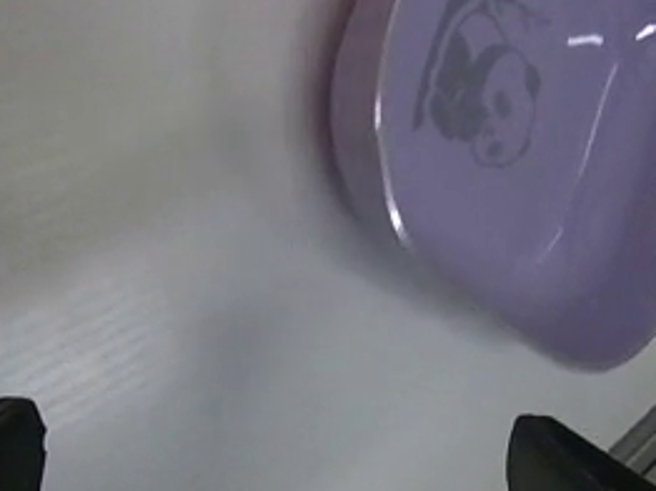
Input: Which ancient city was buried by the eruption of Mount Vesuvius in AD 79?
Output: The Roman city of Pompeii was buried by the eruption.
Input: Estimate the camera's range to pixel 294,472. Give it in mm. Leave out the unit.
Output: 242
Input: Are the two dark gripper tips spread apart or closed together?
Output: Spread apart
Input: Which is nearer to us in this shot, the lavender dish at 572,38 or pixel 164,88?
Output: pixel 164,88
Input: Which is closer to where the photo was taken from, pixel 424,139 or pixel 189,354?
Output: pixel 189,354
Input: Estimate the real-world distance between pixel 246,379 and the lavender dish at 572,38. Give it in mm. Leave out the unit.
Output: 144
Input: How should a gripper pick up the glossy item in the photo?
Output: Gently, by its rim
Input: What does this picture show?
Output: A close view from above shows part of a shiny purple dish with a panda design on a pale surface, with dark gripper tips at the bottom edge.
